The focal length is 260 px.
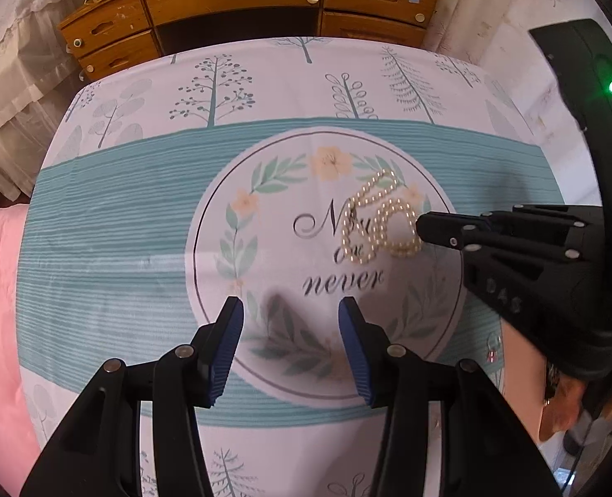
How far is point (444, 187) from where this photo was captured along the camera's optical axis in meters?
0.184

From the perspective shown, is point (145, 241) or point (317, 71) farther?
point (317, 71)

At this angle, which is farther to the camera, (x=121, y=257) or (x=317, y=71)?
(x=317, y=71)

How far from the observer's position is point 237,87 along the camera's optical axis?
0.665ft

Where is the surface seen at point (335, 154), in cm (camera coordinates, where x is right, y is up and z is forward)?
(2.3, 7.1, 18.5)

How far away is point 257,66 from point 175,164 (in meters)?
0.141

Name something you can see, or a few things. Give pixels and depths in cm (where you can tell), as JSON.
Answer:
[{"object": "cream pearl necklace", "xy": [364, 194]}, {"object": "tablecloth", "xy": [112, 221], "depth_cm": 15.9}]

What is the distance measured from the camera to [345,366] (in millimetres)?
144

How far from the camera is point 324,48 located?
230mm

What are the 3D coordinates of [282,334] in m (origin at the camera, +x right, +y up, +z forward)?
(-0.014, -0.053, 0.148)

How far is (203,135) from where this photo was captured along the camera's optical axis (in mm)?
184

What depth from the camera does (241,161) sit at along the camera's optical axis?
0.586 feet

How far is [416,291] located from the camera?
160 millimetres

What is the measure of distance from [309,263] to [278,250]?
21 millimetres

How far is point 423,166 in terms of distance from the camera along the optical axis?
0.618ft

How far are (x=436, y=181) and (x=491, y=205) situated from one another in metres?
0.064

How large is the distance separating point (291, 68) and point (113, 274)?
25.3 centimetres

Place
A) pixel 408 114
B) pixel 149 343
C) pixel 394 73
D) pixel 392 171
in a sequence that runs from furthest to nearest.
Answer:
pixel 394 73
pixel 408 114
pixel 392 171
pixel 149 343
